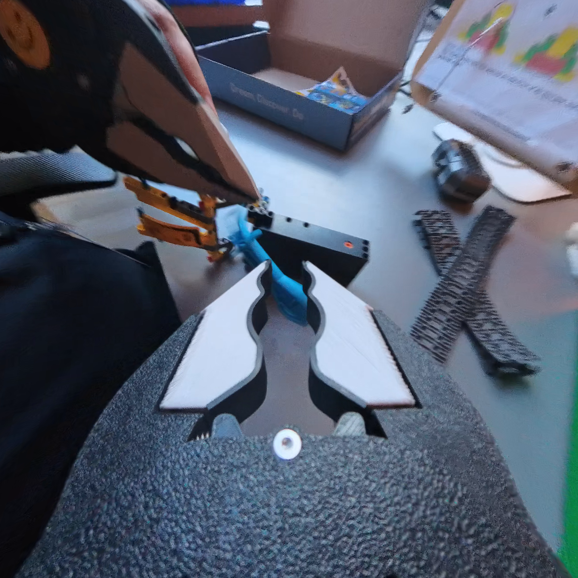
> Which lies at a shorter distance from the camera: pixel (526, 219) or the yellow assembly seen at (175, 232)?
The nearer one is the yellow assembly seen at (175, 232).
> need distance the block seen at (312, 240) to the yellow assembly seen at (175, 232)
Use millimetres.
It's about 124 mm.
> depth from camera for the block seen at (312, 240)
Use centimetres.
I'd estimate 20.8 cm.
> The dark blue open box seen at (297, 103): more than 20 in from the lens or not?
no
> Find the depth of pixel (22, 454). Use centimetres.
Close to 15.3 cm.
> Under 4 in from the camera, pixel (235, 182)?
no
